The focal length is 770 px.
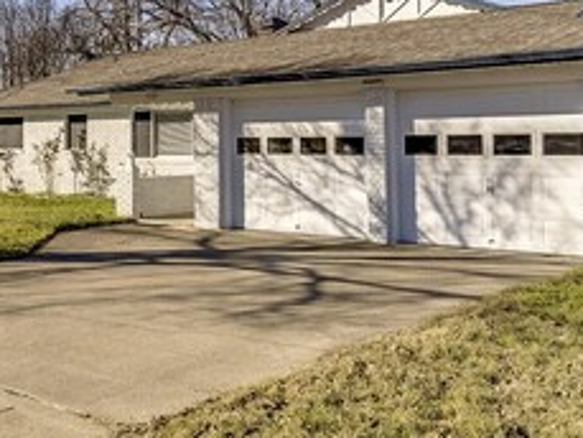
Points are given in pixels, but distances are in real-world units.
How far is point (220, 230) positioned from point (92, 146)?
7590mm

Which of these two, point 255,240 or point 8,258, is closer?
point 8,258

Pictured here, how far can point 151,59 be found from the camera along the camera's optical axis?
17.8 m

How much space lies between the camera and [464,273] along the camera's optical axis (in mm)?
9803

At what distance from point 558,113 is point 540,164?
71 centimetres

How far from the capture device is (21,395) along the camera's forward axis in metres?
5.02

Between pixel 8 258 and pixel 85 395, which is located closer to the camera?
pixel 85 395

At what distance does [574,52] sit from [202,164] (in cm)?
622

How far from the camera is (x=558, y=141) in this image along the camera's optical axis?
36.0ft

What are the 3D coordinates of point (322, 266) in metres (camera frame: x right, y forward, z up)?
(0.31, 10.26, -0.57)

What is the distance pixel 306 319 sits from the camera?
740 cm

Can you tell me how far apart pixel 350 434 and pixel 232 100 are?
951 centimetres

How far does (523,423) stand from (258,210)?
897cm

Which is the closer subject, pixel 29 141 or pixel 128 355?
pixel 128 355

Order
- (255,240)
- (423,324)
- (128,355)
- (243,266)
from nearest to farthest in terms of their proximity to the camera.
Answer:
(128,355) → (423,324) → (243,266) → (255,240)

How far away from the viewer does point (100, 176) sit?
769 inches

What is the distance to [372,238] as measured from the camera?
12.3 metres

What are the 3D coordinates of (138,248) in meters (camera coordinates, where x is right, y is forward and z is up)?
(-2.34, 11.64, -0.44)

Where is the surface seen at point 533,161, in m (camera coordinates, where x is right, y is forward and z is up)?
(3.05, 11.21, 0.80)

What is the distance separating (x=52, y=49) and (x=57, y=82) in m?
17.8

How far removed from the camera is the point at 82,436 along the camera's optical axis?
14.5 ft

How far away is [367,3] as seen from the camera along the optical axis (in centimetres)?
2489

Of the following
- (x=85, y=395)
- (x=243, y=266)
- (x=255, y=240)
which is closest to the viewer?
(x=85, y=395)
